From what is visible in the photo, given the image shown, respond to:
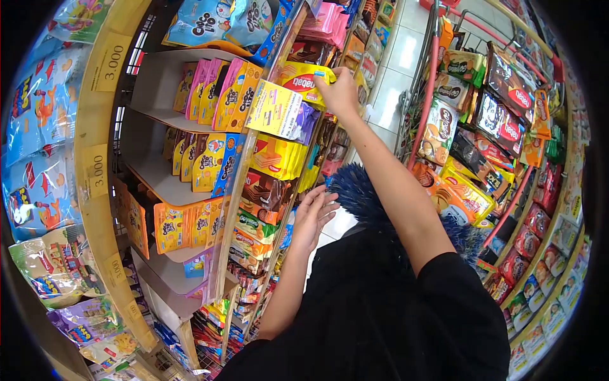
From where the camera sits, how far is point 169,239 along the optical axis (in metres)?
0.283

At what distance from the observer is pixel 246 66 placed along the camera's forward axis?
0.232 m

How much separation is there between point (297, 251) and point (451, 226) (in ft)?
1.135

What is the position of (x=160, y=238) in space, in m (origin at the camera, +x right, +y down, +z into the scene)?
(-0.233, 0.081, 0.265)

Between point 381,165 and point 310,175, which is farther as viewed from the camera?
point 310,175

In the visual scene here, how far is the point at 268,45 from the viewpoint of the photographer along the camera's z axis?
0.753 feet

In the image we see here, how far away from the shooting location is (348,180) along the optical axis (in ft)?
1.308

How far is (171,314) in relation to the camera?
362 mm

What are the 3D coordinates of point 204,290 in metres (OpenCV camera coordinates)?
(-0.225, 0.240, 0.387)

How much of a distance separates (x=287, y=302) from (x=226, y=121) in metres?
0.351

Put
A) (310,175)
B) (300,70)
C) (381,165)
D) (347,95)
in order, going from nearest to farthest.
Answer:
1. (381,165)
2. (347,95)
3. (300,70)
4. (310,175)

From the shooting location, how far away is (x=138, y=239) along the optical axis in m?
0.248

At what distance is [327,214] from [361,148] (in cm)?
16.8

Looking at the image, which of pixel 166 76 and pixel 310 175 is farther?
pixel 310 175

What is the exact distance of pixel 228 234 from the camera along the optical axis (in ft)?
1.240

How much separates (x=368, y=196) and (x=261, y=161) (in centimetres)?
24.9

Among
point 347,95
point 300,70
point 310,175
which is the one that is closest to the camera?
point 347,95

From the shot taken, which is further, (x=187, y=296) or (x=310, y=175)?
(x=310, y=175)

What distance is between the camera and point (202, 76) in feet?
0.855

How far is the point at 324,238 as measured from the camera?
1.318 meters

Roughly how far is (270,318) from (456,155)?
532mm

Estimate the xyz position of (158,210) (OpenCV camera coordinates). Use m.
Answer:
(-0.214, 0.030, 0.243)

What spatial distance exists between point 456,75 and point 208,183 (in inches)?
21.22
